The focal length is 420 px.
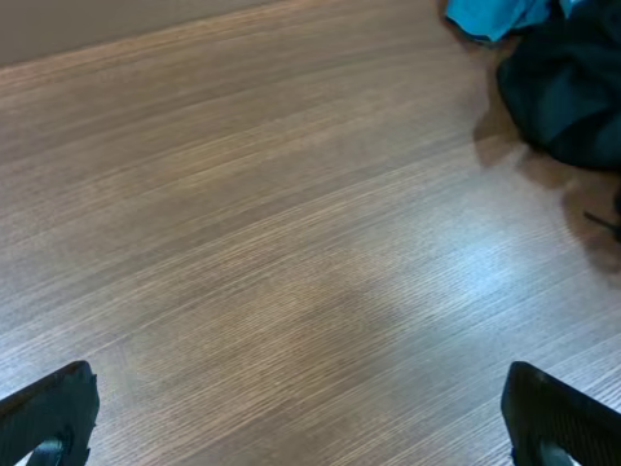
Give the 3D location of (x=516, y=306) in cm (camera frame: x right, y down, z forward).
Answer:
(20.3, 7.2, 41.4)

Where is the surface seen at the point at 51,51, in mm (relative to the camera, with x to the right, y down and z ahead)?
(-248, -174, 393)

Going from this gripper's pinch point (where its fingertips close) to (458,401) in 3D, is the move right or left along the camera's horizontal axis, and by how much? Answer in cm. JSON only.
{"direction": "right", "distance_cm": 13.5}

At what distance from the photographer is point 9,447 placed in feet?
0.218

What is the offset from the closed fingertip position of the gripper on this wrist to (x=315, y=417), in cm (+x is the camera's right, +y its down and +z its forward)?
(0.6, 11.9, 25.2)

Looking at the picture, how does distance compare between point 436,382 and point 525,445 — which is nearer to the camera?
point 525,445

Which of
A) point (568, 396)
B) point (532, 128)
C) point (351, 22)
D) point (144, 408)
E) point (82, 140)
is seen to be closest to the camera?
point (568, 396)

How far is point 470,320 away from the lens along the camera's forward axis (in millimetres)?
400

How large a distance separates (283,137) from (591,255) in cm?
35.0

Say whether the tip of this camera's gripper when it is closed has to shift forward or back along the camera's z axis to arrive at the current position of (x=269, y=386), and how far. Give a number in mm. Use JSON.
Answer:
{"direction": "forward", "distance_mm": 253}

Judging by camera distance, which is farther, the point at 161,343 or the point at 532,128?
the point at 532,128

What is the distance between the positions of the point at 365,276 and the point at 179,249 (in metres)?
0.171

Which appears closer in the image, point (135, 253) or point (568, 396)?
point (568, 396)

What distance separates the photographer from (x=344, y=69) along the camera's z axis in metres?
0.460

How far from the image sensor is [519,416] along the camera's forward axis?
89 mm

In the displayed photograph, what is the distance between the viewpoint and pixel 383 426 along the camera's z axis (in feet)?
1.167

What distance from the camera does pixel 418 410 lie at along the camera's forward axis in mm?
365

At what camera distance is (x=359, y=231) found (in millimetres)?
406

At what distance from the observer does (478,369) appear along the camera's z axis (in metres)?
0.387

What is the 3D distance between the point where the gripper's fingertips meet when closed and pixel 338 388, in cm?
28.2

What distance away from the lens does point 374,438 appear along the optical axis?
13.84 inches

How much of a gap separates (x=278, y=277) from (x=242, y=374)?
0.288 feet

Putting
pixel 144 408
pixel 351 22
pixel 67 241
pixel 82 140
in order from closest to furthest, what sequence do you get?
1. pixel 144 408
2. pixel 67 241
3. pixel 82 140
4. pixel 351 22

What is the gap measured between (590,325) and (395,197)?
236 mm

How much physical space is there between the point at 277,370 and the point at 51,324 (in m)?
0.186

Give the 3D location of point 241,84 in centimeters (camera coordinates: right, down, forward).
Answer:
(-7.1, -15.2, 42.9)

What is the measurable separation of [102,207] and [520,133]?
0.448m
